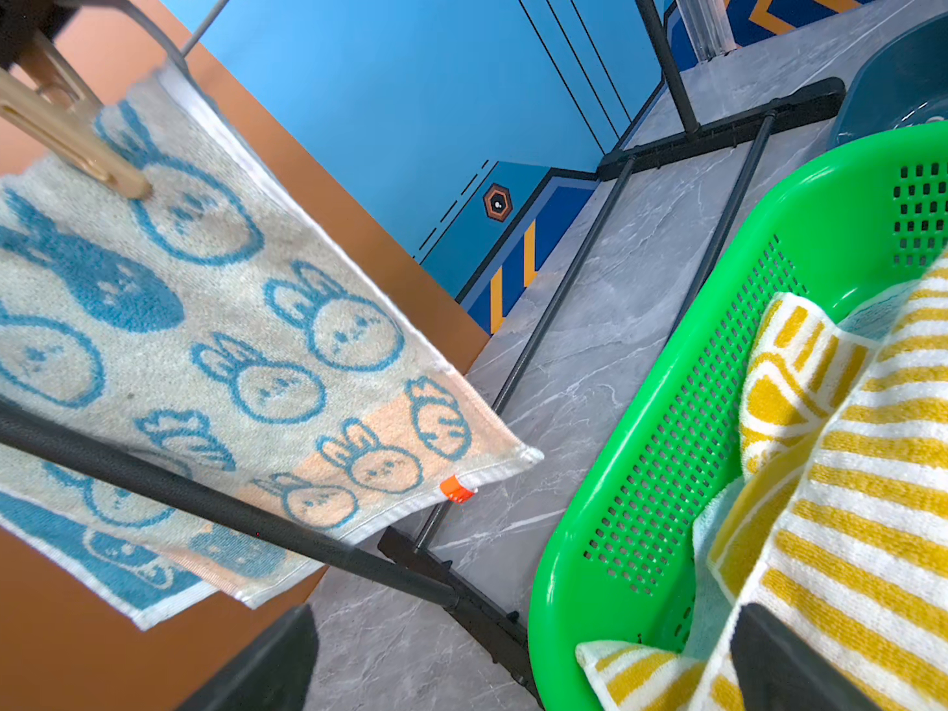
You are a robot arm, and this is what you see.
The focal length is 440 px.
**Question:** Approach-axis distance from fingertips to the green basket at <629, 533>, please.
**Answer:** Approximately 5.7 in.

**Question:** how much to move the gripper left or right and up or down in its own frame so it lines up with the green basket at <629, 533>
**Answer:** 2.5 in to the right / 4.6 in down.

